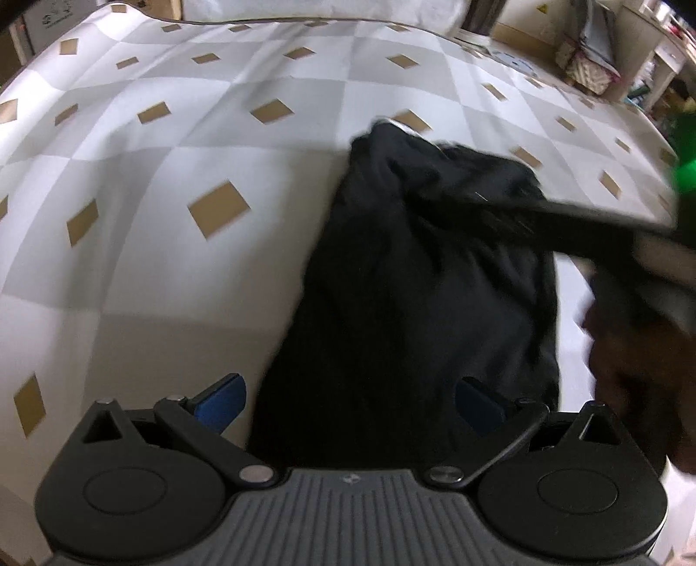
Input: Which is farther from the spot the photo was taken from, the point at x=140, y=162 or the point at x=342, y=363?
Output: The point at x=140, y=162.
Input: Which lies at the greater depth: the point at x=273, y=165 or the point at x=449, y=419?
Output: The point at x=273, y=165.
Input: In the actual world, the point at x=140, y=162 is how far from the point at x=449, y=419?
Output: 357 mm.
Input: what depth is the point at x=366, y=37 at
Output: 444 mm.
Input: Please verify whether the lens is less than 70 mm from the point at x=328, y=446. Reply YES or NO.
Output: NO.
